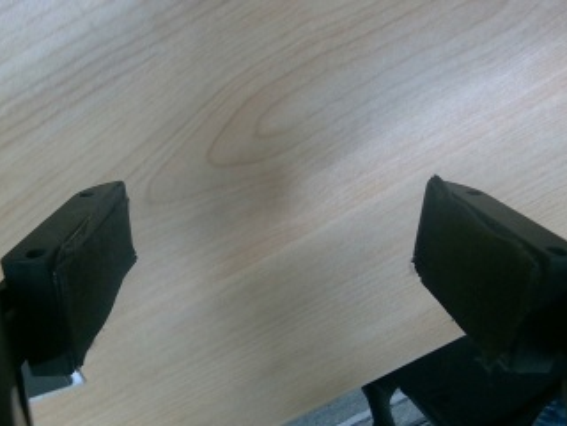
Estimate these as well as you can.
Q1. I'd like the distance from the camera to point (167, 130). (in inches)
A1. ~5.8 in.

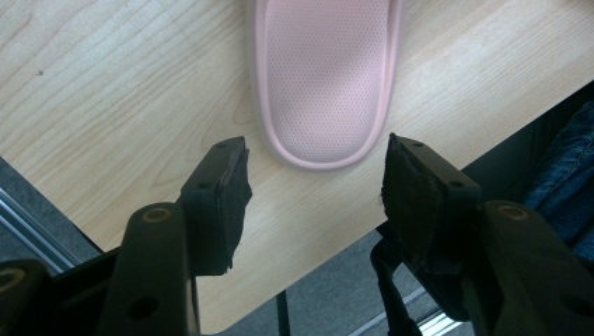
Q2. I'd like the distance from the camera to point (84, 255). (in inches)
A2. ~38.2 in.

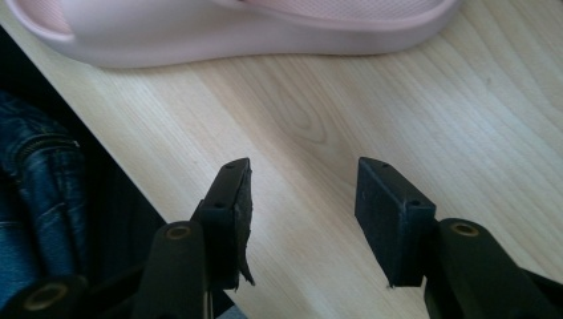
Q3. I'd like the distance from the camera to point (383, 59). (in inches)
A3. ~7.1 in.

